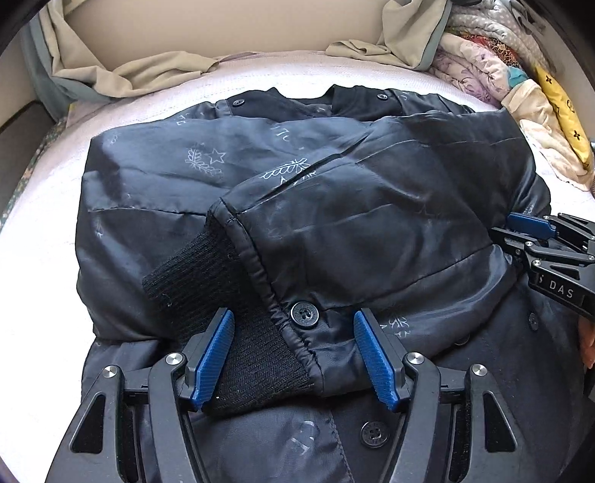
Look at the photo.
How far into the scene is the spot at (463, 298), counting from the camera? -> 11.0 cm
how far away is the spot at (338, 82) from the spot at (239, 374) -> 47.3 cm
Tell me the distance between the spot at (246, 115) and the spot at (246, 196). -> 16.1 cm
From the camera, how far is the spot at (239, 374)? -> 8.9 cm
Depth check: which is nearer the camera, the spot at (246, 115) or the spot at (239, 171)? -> The spot at (239, 171)
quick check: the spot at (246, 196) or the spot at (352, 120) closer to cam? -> The spot at (246, 196)
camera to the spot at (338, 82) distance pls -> 37.1 cm
